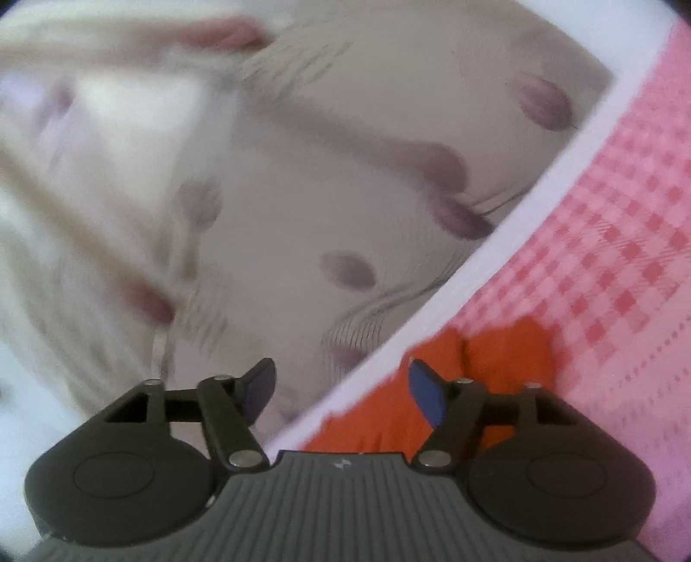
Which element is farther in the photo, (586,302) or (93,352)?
(93,352)

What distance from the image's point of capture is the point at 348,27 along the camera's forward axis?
0.689 feet

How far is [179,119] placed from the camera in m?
0.30

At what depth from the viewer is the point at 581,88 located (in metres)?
0.19

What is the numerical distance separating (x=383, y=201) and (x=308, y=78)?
0.14 m

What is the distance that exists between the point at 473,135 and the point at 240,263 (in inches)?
11.93

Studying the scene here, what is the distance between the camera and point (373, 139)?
28.1 centimetres

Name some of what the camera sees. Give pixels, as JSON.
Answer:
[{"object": "cloth", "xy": [500, 359]}]

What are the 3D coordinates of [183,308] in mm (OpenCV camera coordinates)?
(-260, 29, 466)

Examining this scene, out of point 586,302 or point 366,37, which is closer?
point 586,302

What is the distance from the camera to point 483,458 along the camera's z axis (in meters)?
0.05

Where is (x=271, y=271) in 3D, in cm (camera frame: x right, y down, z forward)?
(-9.0, -2.3, 38.0)

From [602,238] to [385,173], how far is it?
204mm

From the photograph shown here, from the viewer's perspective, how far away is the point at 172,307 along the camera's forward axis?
18.45 inches

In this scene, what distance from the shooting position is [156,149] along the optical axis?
0.32 metres

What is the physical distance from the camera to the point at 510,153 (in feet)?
0.80

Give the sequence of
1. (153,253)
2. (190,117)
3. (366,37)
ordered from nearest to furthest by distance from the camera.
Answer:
(366,37) → (190,117) → (153,253)

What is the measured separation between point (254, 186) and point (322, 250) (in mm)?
104
